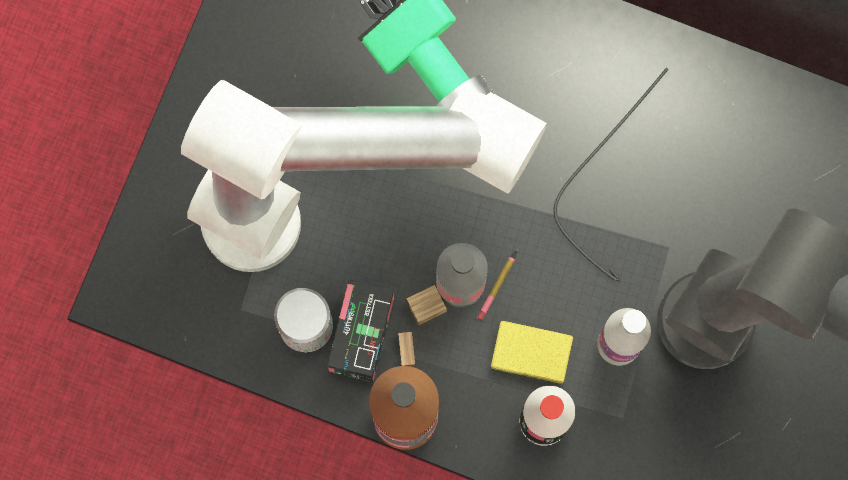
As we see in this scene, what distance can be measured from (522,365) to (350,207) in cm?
32.5

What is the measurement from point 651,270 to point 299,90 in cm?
54.9

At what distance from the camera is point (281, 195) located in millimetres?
2999

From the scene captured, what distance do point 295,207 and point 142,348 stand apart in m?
0.298

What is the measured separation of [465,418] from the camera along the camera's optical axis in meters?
3.132

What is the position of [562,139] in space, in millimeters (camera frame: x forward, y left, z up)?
(3197, -193, 140)

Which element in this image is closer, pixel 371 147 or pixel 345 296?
pixel 371 147

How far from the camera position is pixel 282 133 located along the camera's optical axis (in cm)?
274.2

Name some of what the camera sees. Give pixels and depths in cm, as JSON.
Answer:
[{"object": "block", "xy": [406, 349], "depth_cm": 312.4}, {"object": "can", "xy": [303, 320], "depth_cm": 304.3}]

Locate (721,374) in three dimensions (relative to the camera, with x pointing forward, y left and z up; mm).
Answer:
(3142, -406, -184)

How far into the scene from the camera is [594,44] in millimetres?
3220

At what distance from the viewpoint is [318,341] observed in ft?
10.088

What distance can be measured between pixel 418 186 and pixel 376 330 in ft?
0.757

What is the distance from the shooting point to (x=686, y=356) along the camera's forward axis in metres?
3.111

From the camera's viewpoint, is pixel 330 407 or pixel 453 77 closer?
pixel 453 77

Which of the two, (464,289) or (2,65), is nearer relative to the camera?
(464,289)

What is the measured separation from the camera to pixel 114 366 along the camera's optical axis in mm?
3974

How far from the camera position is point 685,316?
116.26 inches
